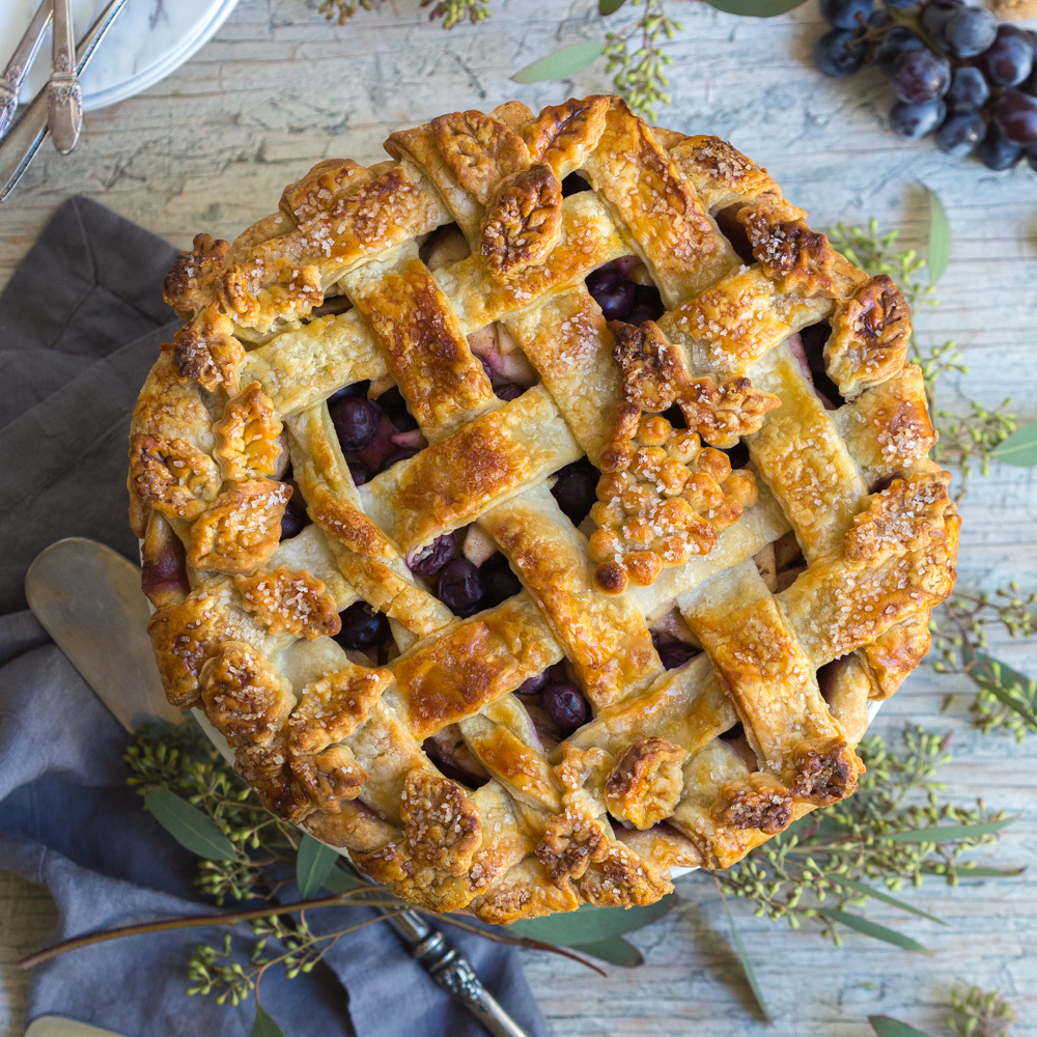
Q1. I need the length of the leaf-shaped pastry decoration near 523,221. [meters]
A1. Roughly 0.038m

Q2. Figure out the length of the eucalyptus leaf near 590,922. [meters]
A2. Roughly 0.062m

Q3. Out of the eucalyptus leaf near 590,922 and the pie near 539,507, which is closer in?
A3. The pie

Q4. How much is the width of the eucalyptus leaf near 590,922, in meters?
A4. Roughly 0.014m

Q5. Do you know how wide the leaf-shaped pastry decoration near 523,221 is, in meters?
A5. Roughly 0.022m

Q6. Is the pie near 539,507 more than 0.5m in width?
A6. No

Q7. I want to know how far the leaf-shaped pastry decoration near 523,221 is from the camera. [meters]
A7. Roughly 0.451m

